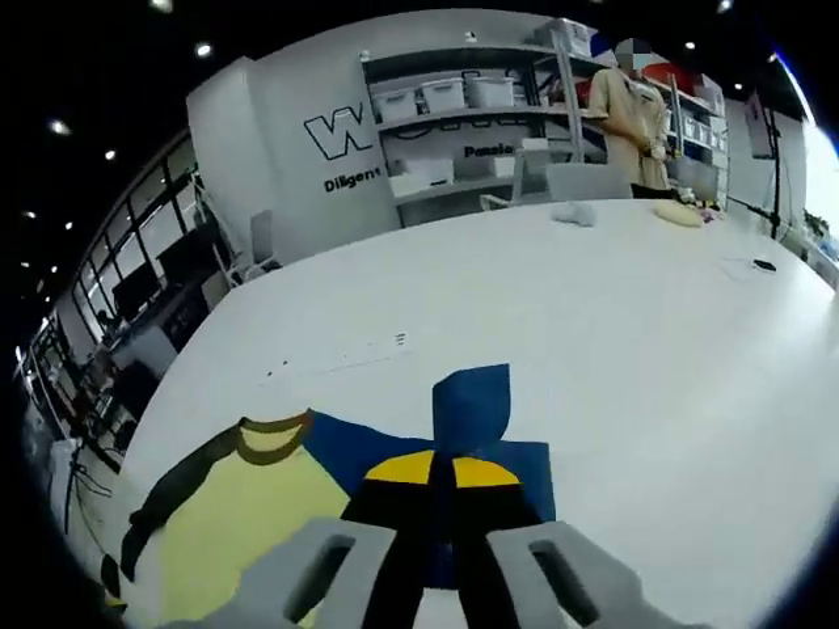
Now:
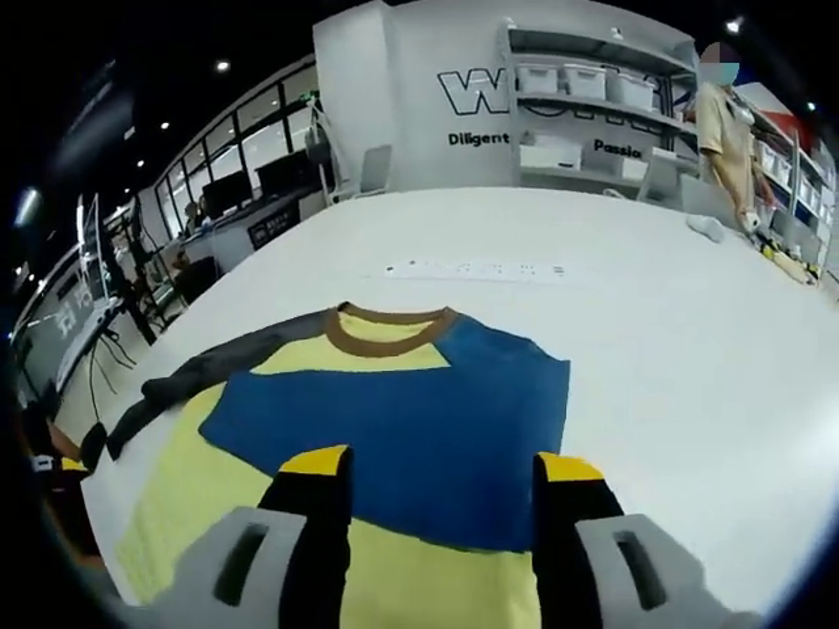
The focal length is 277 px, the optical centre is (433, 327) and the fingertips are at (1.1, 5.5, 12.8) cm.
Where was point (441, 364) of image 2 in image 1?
[311, 462]
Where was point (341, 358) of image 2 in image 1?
[249, 469]
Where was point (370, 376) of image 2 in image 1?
[271, 480]
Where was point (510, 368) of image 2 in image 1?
[358, 455]
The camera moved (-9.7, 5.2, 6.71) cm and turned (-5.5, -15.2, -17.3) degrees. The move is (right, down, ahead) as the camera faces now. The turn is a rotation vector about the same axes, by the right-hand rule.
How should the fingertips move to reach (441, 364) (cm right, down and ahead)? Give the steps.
Same point in image 1: (311, 462)
Lens distortion: too large to triangulate
Estimated depth ≈ 22.2 cm
Right of the camera = (x - centre x) · depth / focal length = (441 - 433) · 22.2 / 277 = 0.6 cm
Down from the camera = (y - centre y) · depth / focal length = (364 - 327) · 22.2 / 277 = 3.0 cm
From the fingertips = (right, down, depth) - fingertips = (0.6, 3.0, 22.2) - (1.1, 5.5, 12.8) = (-0.5, -2.5, 9.4) cm
Is that point where the fingertips would close? no
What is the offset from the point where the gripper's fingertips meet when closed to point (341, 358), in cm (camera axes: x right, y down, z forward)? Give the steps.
Same point in image 1: (249, 469)
Lens distortion: too large to triangulate
Estimated depth ≈ 24.1 cm
Right of the camera ≈ -8.4 cm
Down from the camera ≈ 2.8 cm
From the fingertips = (right, down, depth) - fingertips = (-8.4, 2.8, 24.1) - (1.1, 5.5, 12.8) = (-9.5, -2.7, 11.3) cm
Is that point where the fingertips would close? no
